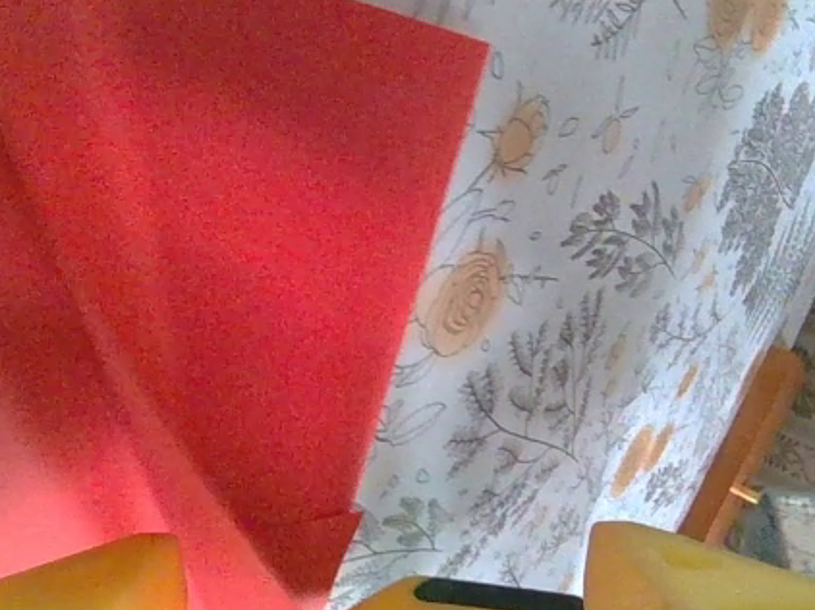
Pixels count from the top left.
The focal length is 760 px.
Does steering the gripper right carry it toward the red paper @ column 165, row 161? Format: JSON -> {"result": false}
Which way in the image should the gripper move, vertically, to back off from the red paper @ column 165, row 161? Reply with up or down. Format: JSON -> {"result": "down"}
